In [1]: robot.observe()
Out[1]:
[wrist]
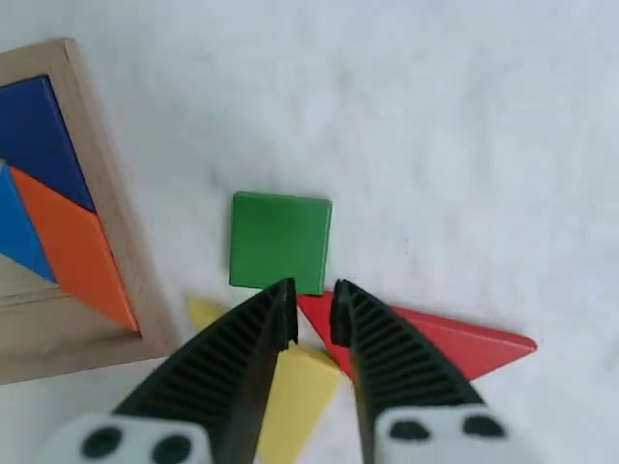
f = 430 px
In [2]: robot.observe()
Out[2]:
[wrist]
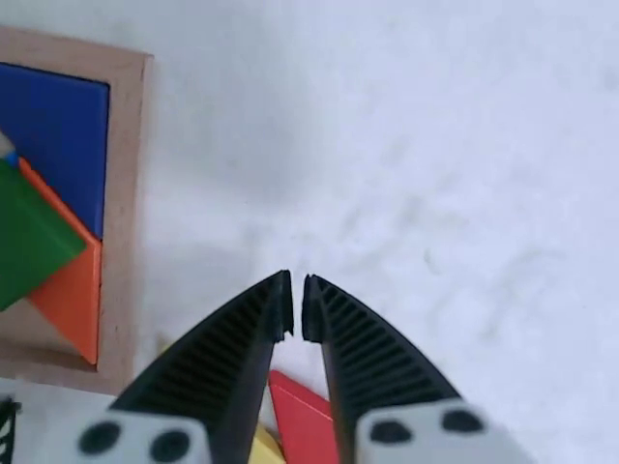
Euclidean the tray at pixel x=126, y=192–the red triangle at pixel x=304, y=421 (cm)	10.5
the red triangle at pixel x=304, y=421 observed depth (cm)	16.7
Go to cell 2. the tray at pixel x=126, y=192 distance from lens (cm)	13.6
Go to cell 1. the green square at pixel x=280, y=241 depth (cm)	15.7
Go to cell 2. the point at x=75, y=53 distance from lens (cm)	12.3
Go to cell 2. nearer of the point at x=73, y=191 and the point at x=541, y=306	point at x=73, y=191
